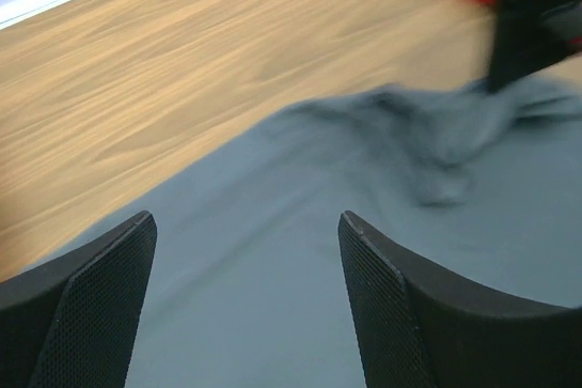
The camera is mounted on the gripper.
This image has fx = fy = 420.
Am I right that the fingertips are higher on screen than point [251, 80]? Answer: no
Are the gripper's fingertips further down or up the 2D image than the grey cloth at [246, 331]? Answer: up
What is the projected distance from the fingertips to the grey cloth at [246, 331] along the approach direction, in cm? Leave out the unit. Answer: 3.5
